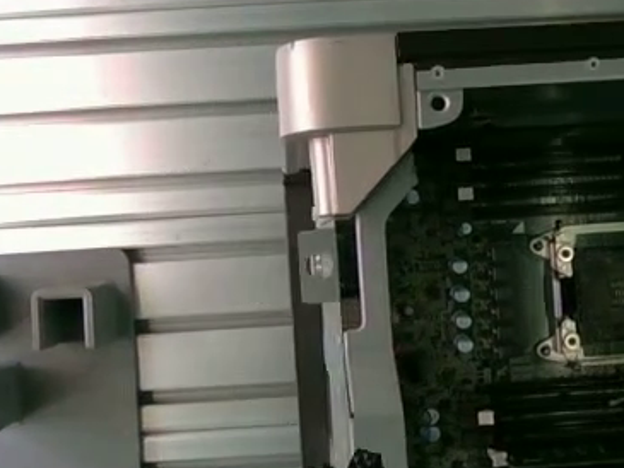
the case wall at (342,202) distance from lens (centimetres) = 21.6
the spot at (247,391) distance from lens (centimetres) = 37.9
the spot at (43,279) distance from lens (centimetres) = 37.0
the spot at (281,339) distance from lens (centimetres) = 38.0
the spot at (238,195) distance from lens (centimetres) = 38.2
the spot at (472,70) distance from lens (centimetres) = 21.5
